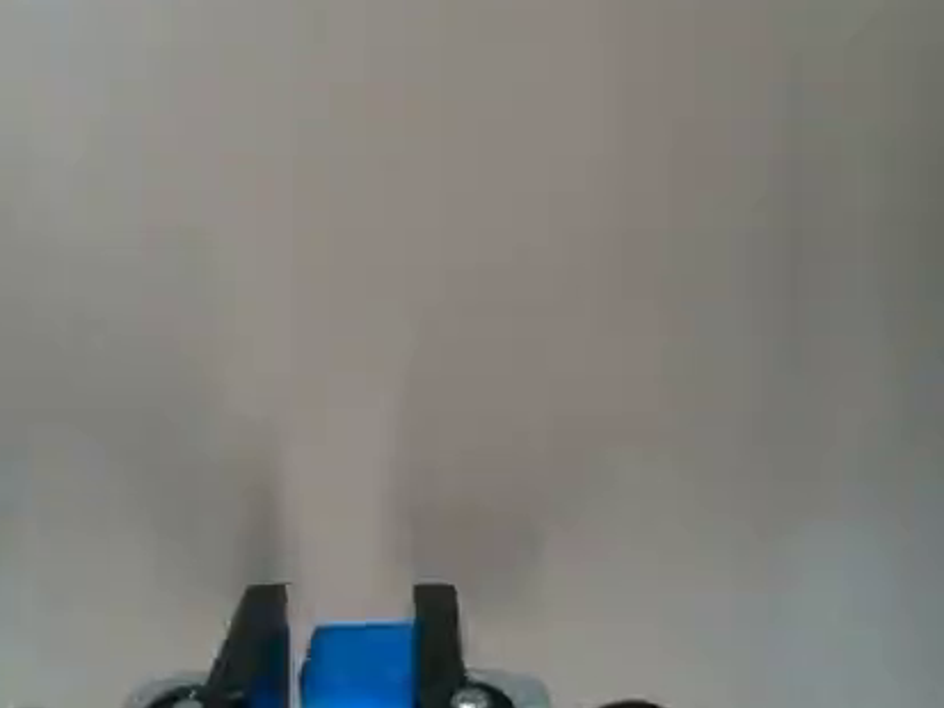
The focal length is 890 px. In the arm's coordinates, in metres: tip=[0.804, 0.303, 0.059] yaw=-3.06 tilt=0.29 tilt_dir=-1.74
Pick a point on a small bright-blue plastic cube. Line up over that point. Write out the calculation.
Small bright-blue plastic cube: at (357, 697)
Going straight down, the gripper lands at: (356, 624)
Error right in the picture: about 0.000 m
Error up in the picture: about -0.008 m
Picture right, in the arm's axes = (cos(yaw), sin(yaw)) = (cos(-3.06), sin(-3.06)) = (-0.997, -0.082)
Picture up, in the arm's axes = (-sin(yaw), cos(yaw)) = (0.082, -0.997)
Move = error right * picture right + error up * picture up = 0.000 * (-0.997, -0.082) + (-0.008) * (0.082, -0.997) = (-0.001, 0.008) m
Target = tip + move = (0.804, 0.303) + (-0.001, 0.008) = (0.803, 0.311) m
Length of the move = sqrt((-0.001)^2 + 0.008^2) = 0.008 m
Lined up before moving (within 0.02 m)? 0.008 < 0.02, so yes
